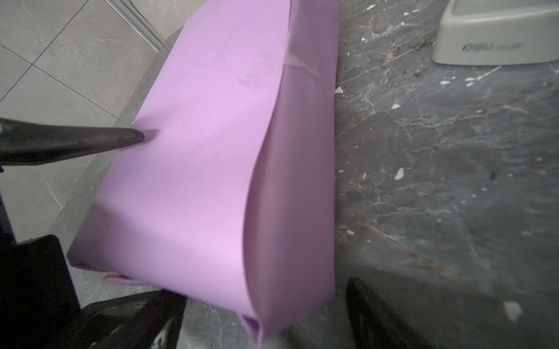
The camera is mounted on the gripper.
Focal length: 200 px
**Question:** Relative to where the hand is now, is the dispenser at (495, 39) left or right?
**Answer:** Right

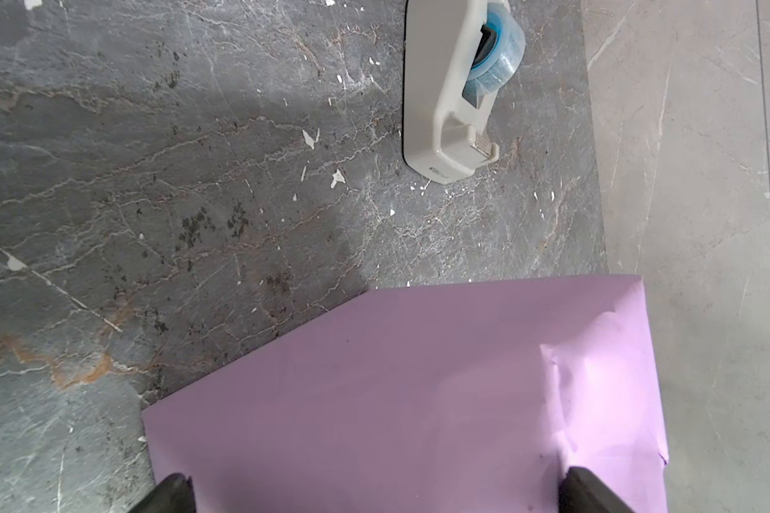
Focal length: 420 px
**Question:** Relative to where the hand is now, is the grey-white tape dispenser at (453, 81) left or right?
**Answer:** Right

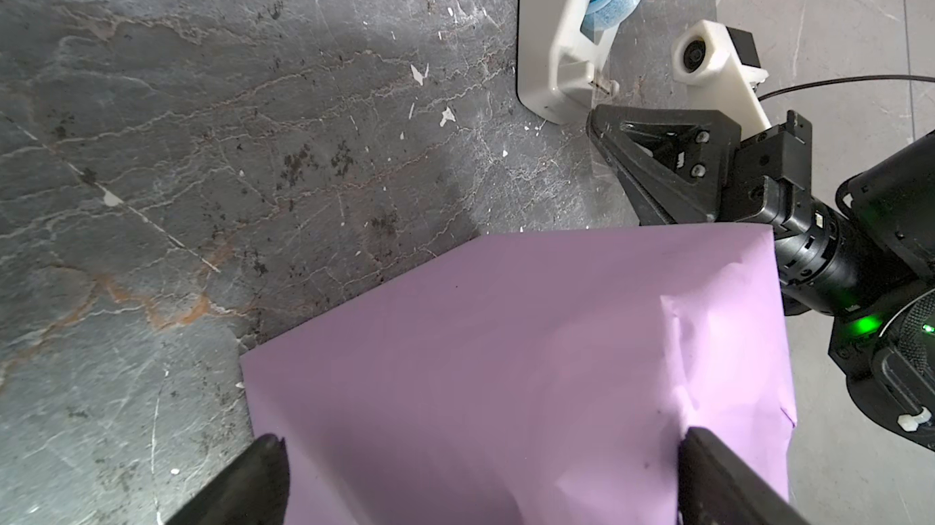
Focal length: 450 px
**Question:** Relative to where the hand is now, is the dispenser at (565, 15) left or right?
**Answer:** Right

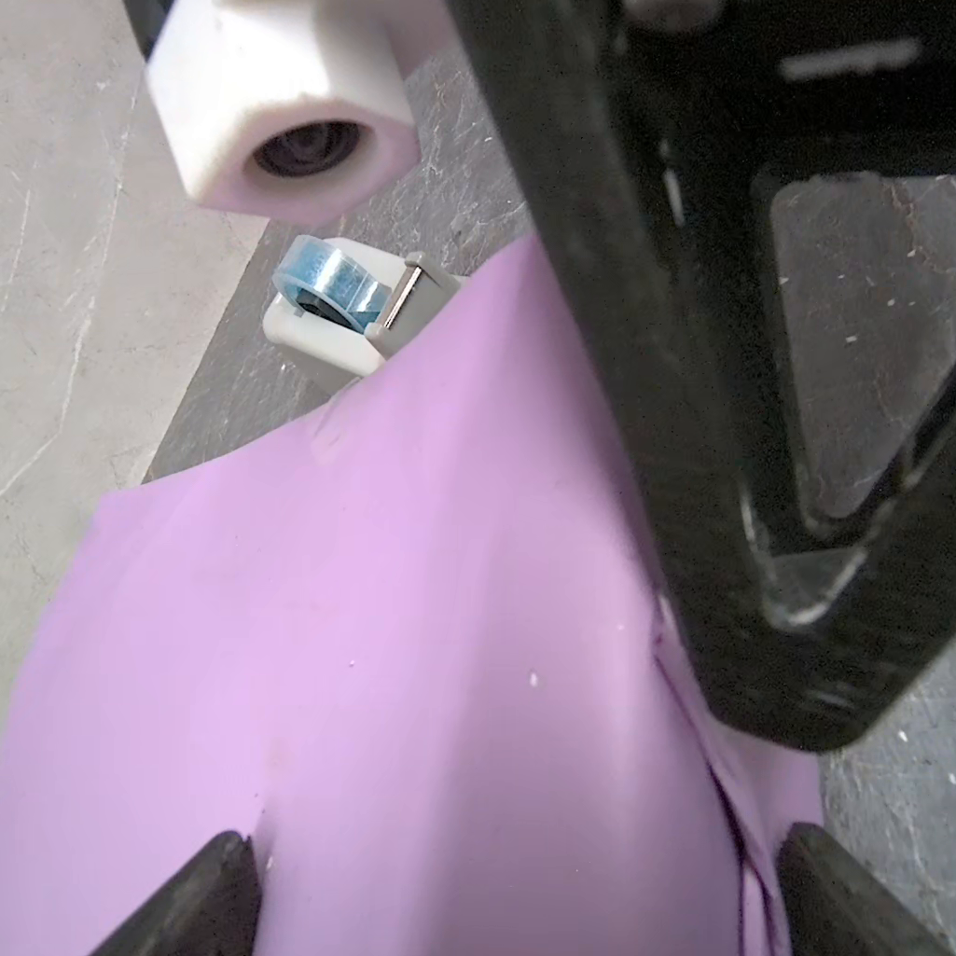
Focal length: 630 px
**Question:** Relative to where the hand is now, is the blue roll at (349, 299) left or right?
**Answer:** Left

